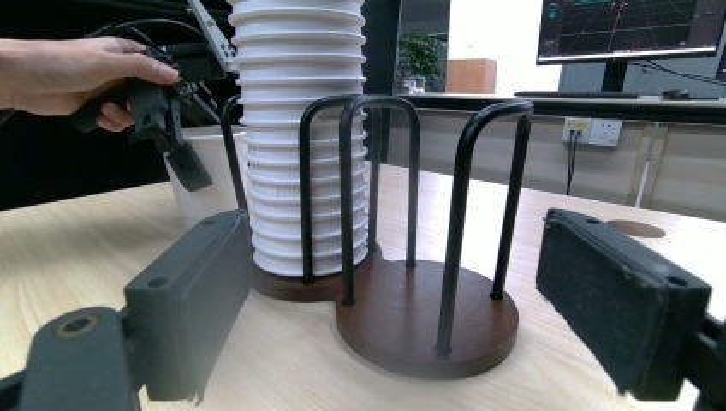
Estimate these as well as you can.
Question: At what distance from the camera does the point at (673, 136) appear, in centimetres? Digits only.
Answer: 115.7

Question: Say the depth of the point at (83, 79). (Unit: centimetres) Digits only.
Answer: 29.7

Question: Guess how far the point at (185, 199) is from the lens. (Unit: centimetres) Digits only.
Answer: 35.4

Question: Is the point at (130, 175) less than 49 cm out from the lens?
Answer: No

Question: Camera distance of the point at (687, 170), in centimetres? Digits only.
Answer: 115.5

